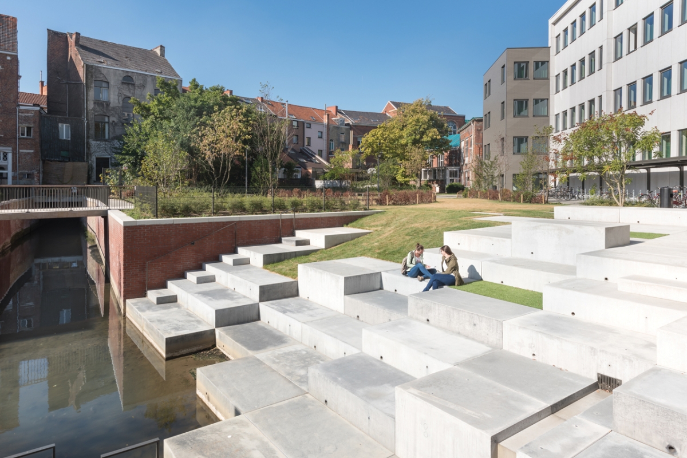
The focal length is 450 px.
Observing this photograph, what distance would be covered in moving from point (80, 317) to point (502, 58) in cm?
3937

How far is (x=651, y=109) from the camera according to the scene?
2417cm

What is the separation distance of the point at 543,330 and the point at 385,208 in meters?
17.1

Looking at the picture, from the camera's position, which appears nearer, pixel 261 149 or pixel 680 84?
pixel 680 84

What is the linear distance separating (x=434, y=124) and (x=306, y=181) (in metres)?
22.3

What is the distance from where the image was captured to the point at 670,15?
886 inches

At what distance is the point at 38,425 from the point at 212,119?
2561 cm

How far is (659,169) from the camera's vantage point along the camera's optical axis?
968 inches

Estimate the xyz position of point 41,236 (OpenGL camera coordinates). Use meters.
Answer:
(-22.81, -0.58, -34.00)

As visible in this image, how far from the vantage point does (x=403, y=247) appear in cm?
1366

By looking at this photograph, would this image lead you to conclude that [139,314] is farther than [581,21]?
No

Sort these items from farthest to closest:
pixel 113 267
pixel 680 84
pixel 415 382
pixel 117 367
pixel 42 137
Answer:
pixel 42 137 > pixel 680 84 > pixel 113 267 > pixel 117 367 > pixel 415 382

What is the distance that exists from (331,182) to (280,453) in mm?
38770

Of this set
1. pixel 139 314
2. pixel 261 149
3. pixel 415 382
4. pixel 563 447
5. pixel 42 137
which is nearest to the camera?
pixel 563 447

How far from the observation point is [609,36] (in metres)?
28.3

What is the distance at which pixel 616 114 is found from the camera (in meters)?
19.4

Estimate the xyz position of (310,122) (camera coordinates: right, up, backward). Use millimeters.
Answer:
(-4610, 14617, -61969)

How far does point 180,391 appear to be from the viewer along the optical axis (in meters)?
8.63

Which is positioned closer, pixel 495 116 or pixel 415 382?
pixel 415 382

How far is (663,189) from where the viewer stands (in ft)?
54.4

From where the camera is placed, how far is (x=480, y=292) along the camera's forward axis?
8734 mm

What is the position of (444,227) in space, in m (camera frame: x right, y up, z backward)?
(3.31, 0.05, -14.73)

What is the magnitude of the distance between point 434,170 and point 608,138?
5676cm
